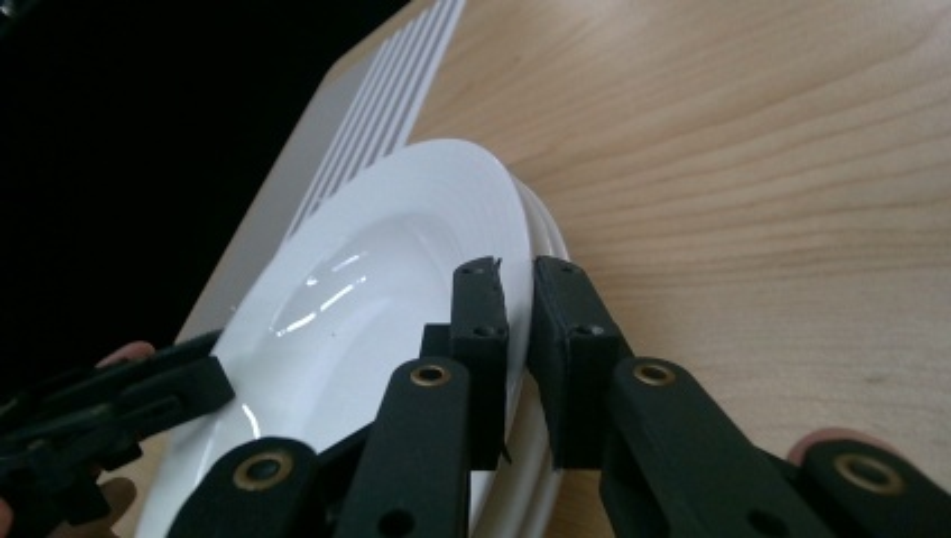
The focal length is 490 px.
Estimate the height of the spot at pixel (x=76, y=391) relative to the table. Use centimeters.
9.1 cm
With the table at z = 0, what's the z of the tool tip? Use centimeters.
5.7 cm
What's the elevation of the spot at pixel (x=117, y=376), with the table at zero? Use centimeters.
8.1 cm
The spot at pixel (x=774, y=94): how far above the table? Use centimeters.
0.0 cm
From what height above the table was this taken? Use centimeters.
13.2 cm
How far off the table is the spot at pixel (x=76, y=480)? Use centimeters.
8.1 cm
